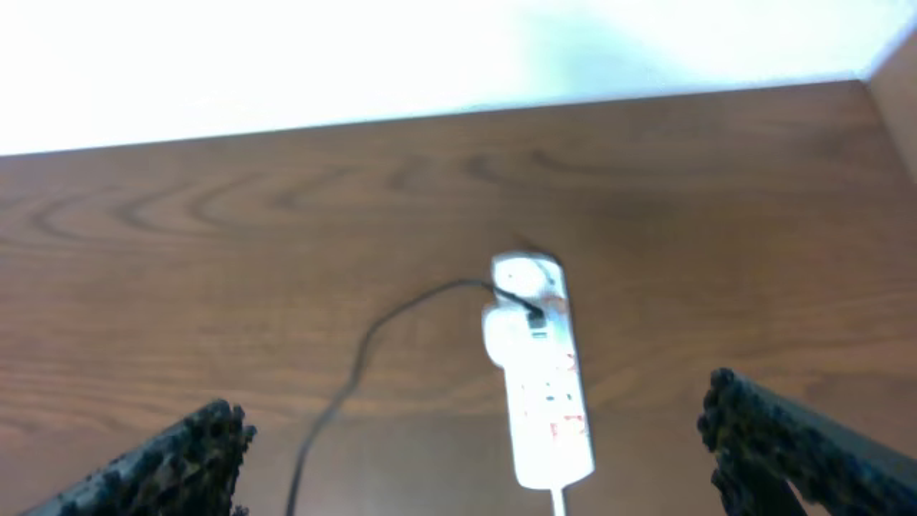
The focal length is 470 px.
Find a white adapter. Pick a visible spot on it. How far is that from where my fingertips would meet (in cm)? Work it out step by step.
Where the fingertips would meet: pixel (453, 426), depth ≈ 9.5 cm
White adapter: pixel (530, 344), depth ≈ 40.2 cm
Ahead = object depth - fingertip depth = 40.2 - 9.5 = 30.7 cm
Right of the fingertips ≈ 6.7 cm
Down from the fingertips ≈ 4.2 cm
Straight-line distance = √(ahead² + right² + down²) = √(30.7² + 6.7² + 4.2²) = 31.7 cm
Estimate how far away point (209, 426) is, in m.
0.087
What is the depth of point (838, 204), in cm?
49.4
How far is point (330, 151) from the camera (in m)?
0.567
